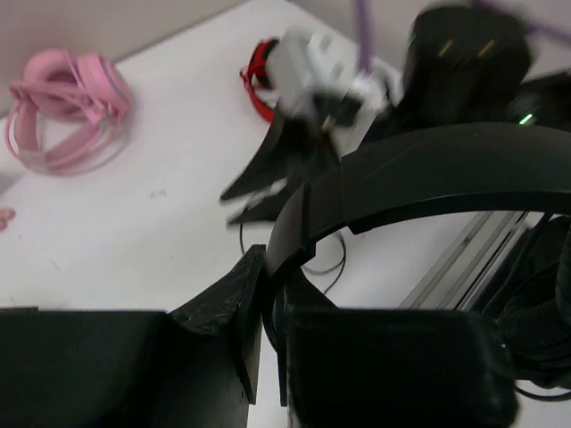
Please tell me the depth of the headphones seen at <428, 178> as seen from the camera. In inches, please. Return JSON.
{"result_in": 2.9}
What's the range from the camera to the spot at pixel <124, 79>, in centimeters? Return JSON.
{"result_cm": 62.7}
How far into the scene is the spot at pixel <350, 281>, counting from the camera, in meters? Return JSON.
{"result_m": 0.516}
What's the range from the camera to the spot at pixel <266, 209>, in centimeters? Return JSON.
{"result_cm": 28.4}
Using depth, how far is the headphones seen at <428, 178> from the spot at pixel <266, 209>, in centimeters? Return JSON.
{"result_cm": 21.4}
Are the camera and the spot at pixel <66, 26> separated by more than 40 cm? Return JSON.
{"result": true}
